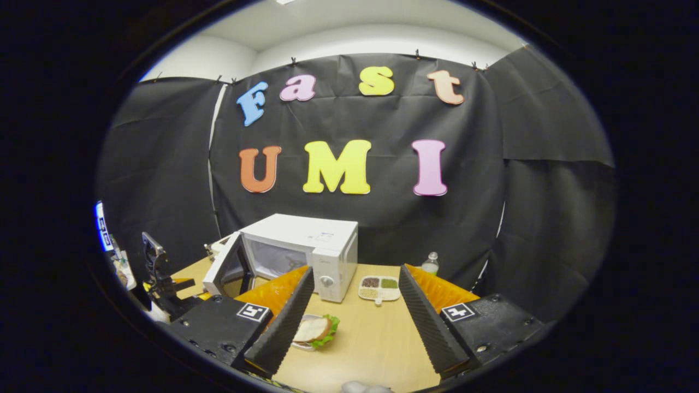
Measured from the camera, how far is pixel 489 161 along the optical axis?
663 millimetres

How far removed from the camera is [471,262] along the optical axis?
2.504 ft

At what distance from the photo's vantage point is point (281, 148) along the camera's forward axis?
0.907 m

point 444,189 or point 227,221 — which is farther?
point 227,221

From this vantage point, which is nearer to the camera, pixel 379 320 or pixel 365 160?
pixel 379 320

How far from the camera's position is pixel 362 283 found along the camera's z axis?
617mm

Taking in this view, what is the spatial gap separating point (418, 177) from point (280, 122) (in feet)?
2.769

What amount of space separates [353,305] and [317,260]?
24.0 centimetres

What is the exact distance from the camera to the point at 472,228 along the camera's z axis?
2.422 feet

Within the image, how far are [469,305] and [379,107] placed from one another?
0.940 metres

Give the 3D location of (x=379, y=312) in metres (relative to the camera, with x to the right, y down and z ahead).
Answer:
(0.088, 0.417, 0.455)

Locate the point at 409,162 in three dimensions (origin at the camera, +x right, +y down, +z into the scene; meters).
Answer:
(0.274, -0.205, 0.783)

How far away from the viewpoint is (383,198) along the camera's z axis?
837 mm

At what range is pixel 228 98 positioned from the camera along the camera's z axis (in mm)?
885

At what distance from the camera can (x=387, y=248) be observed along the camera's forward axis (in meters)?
0.867

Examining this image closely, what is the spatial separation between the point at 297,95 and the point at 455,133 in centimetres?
89.9

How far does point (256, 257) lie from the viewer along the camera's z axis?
61.1 cm

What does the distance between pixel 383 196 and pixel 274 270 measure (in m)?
0.629

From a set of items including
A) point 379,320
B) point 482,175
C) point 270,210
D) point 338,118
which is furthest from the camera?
point 270,210

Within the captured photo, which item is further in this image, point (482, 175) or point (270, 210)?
point (270, 210)

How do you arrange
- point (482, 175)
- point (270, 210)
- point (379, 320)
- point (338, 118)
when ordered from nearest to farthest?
point (379, 320), point (482, 175), point (338, 118), point (270, 210)

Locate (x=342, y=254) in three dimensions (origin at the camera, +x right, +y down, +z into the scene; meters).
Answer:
(-0.029, 0.181, 0.495)

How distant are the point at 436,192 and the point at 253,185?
1057 mm
